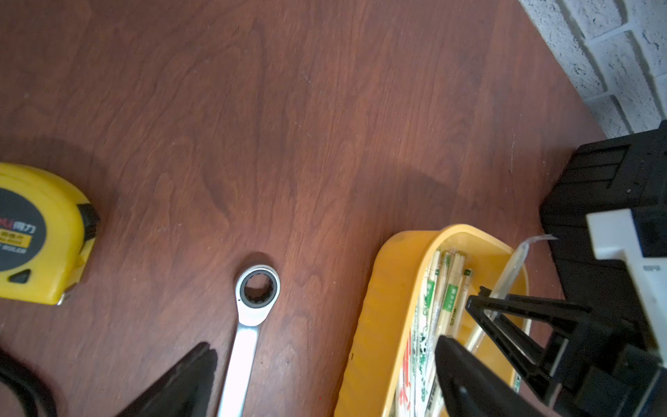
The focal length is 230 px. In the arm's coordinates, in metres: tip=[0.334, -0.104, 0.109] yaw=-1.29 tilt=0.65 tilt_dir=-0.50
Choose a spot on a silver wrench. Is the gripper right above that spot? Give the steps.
Silver wrench: at (252, 299)
Going straight down, the gripper lands at: (275, 282)
Gap right in the picture ≈ -0.016 m
Gap up in the picture ≈ -0.011 m
Picture right, in the arm's axes = (cos(yaw), sin(yaw)) = (cos(-1.29), sin(-1.29)) = (0.277, -0.961)
Picture up, in the arm's axes = (-sin(yaw), cos(yaw)) = (0.961, 0.277)
Move = gap right × picture right + gap up × picture up = -0.016 × (0.277, -0.961) + (-0.011) × (0.961, 0.277) = (-0.015, 0.012) m
Target = tip + move = (0.334, -0.104) + (-0.015, 0.012) = (0.319, -0.092) m
Length of the move = √((-0.015)² + 0.012²) = 0.019 m
Lined up (within 0.02 m)? 0.019 < 0.02, so yes
